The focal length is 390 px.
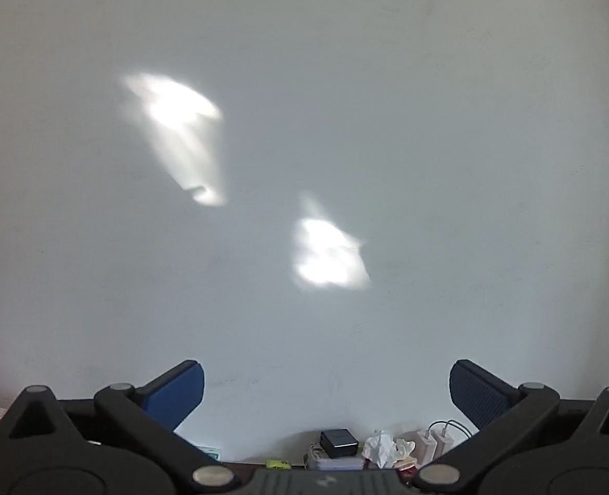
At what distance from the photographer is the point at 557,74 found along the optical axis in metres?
0.740

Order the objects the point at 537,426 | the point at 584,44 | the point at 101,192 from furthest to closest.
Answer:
the point at 584,44, the point at 101,192, the point at 537,426

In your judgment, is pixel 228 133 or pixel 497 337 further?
pixel 497 337

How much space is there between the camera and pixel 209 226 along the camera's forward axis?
0.687 m

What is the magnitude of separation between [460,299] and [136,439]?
2.526ft

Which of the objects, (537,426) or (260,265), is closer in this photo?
(537,426)

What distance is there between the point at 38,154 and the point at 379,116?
682 millimetres

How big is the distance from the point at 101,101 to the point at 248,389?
62.9 centimetres

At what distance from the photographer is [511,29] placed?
0.718m

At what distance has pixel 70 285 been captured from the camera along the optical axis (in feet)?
2.176

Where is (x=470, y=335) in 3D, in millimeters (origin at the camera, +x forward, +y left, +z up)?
(760, -352, -184)

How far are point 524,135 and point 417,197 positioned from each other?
0.310 meters

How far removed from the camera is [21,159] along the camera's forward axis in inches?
24.75

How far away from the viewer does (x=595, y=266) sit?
788mm

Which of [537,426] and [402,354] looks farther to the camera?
[402,354]

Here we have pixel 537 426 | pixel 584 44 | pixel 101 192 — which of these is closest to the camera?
pixel 537 426

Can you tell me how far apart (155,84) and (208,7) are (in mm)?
188

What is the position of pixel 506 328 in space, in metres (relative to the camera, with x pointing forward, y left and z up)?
(0.769, -0.446, -0.176)

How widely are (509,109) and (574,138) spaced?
0.692 feet

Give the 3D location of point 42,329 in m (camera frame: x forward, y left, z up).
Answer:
(0.660, 0.546, -0.159)

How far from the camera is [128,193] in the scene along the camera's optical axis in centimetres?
66.5

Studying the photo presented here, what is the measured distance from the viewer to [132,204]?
668mm

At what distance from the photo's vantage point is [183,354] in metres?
0.700
